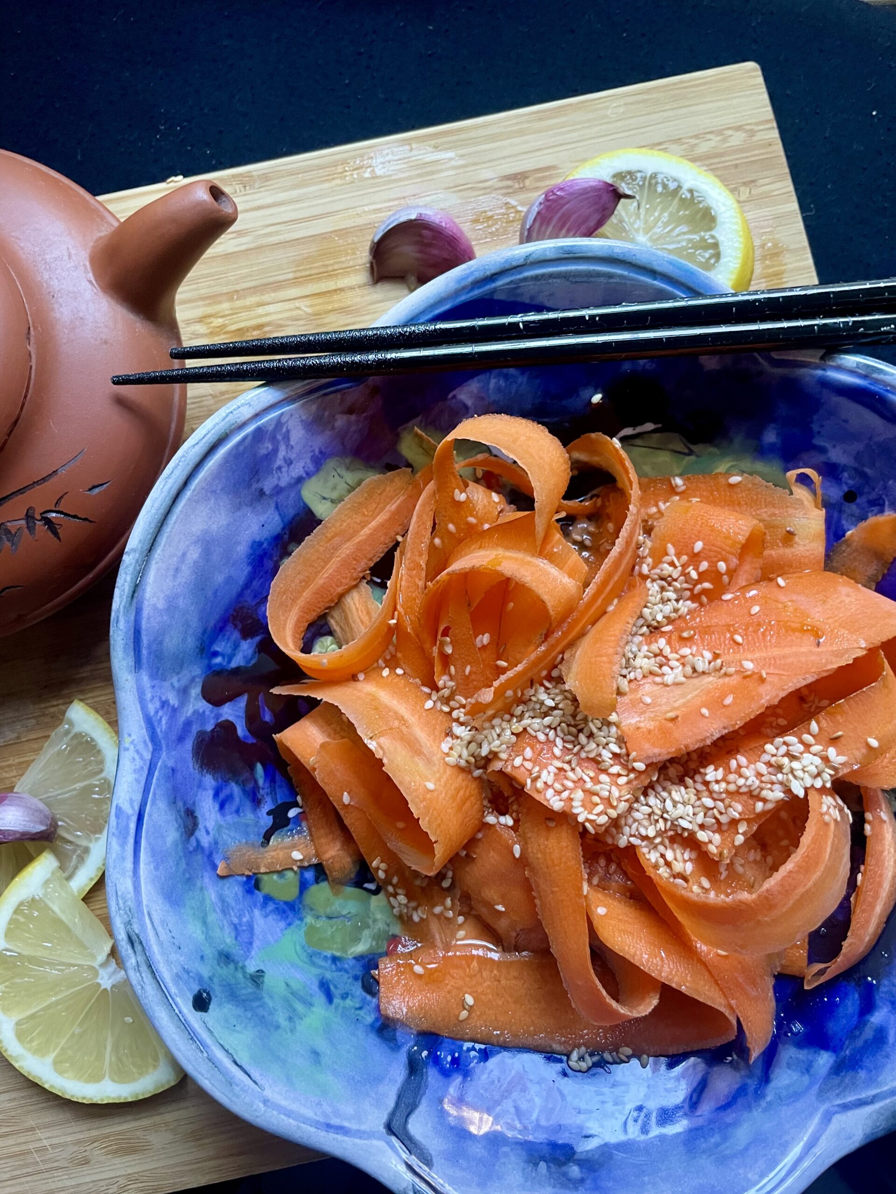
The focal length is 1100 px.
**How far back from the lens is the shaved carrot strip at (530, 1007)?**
30.3 cm or so.

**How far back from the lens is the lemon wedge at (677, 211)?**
34.5 cm or so.

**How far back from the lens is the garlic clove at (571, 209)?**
33.2 cm or so.

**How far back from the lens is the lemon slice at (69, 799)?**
34.3 cm or so.

